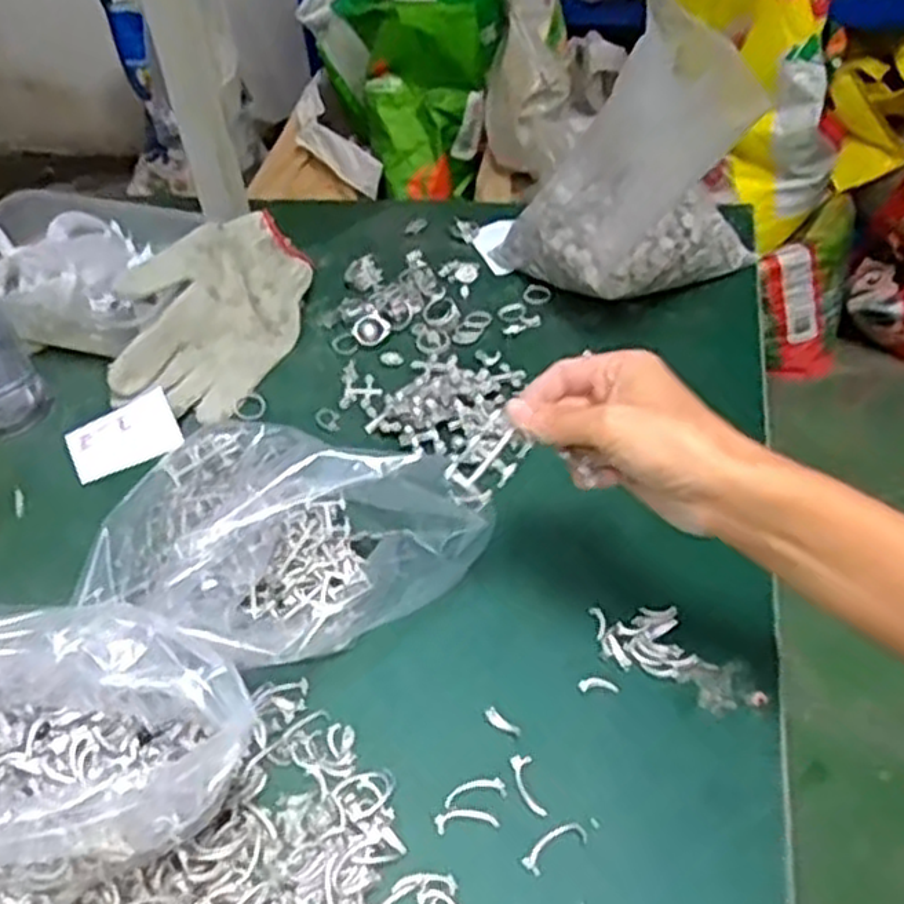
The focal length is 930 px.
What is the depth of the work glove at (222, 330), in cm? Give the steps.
Opposite edges: (209, 222), (209, 424)
Actual size: about 15.4 cm
Size in pixels = 424 - 222 = 202 px
Depth = focal length * actual size / size in pixels = 930 * 15.4 / 202 = 70.9 cm
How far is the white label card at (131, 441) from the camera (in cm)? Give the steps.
Opposite edges: (72, 461), (174, 414)
Actual size: about 8.0 cm
Size in pixels = sqrt((174 - 72)^2 + (461 - 414)^2) = 112 px
Depth = focal length * actual size / size in pixels = 930 * 8.0 / 112 = 66.4 cm
